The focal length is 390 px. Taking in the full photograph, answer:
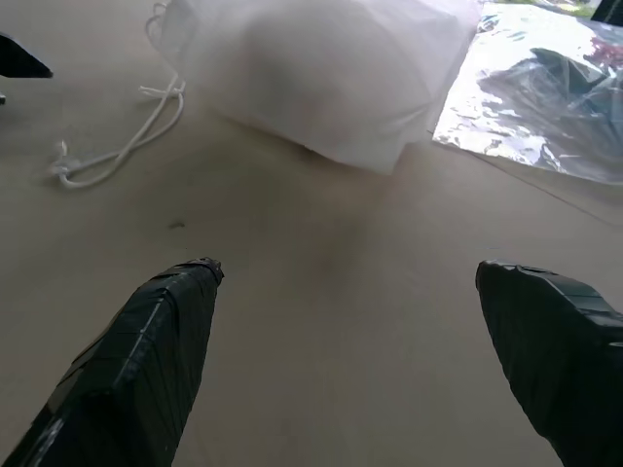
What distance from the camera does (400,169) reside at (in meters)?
0.28

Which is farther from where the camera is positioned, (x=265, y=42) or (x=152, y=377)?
(x=265, y=42)

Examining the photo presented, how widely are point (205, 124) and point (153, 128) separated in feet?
0.12

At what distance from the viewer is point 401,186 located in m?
0.26

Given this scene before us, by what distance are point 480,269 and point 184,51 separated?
246 mm

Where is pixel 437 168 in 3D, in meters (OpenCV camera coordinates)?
(0.095, -0.048, 0.280)

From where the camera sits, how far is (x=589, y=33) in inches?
13.82

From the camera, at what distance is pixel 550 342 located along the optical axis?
7.1cm

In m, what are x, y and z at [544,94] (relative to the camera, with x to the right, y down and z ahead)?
(0.203, -0.120, 0.326)

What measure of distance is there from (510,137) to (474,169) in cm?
5.2

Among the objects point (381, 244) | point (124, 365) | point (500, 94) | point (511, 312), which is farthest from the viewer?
point (500, 94)

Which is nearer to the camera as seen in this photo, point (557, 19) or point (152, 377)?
point (152, 377)

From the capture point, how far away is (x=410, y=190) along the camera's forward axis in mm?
260

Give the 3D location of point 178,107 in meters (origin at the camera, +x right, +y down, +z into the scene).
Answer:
(-0.100, -0.098, 0.296)

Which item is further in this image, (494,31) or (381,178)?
(494,31)

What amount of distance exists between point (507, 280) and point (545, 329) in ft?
0.05

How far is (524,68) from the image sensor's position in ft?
1.12

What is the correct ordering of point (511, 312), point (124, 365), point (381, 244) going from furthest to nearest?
point (381, 244) → point (511, 312) → point (124, 365)

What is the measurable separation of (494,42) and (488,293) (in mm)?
371

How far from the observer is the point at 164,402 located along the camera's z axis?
65mm

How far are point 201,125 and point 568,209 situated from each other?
0.27 metres

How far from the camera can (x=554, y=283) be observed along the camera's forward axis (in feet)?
0.24

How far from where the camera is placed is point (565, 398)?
0.220 ft
